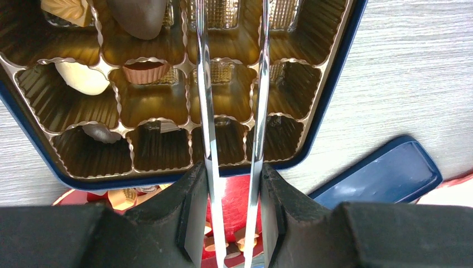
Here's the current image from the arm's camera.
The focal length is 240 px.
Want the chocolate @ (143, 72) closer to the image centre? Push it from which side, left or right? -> left
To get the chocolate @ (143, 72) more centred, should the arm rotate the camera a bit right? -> no
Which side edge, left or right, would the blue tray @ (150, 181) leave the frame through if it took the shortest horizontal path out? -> left
